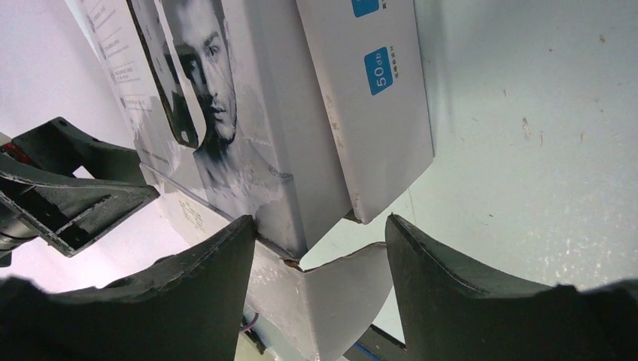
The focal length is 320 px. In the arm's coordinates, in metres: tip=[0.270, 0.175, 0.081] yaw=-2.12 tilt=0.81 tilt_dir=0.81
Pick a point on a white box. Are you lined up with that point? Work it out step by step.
White box: pixel (224, 110)
Going straight down, the gripper lands at: (320, 219)
Offset right in the image: about -0.037 m
Offset up in the image: about 0.048 m
Image right, in the arm's axes = (cos(yaw), sin(yaw)) = (cos(-2.12), sin(-2.12)) = (-0.522, -0.853)
Image up, in the arm's axes = (-sin(yaw), cos(yaw)) = (0.853, -0.522)
Move = offset right * image right + offset up * image up = -0.037 * (-0.522, -0.853) + 0.048 * (0.853, -0.522) = (0.060, 0.007) m
Goal = tip + move = (0.270, 0.175) + (0.060, 0.007) = (0.330, 0.182) m
Distance to move = sqrt(0.060^2 + 0.007^2) = 0.060 m
Lined up (within 0.02 m)? 0.060 >= 0.02, so no
